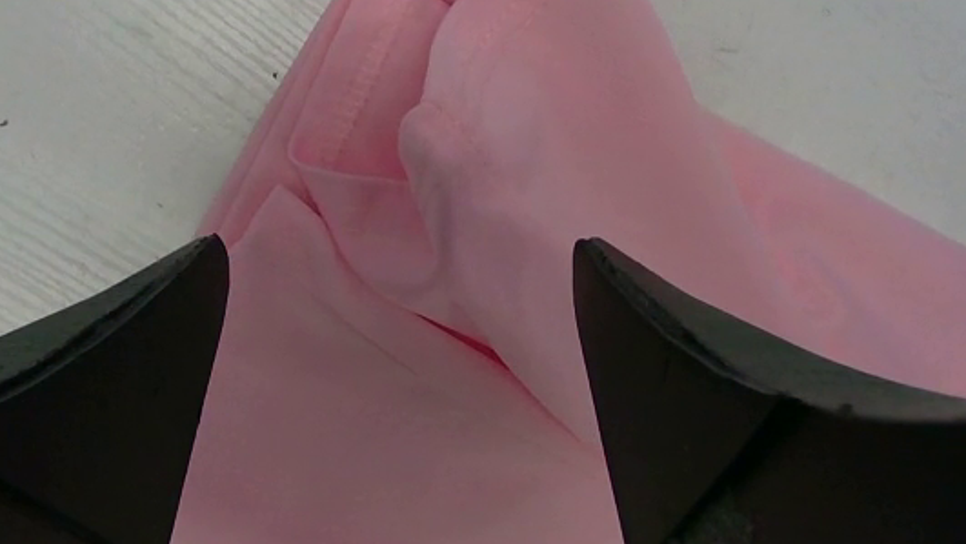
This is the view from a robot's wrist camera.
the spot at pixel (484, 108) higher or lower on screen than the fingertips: higher
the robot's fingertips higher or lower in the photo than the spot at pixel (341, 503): higher
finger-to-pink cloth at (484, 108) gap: 7.4 centimetres
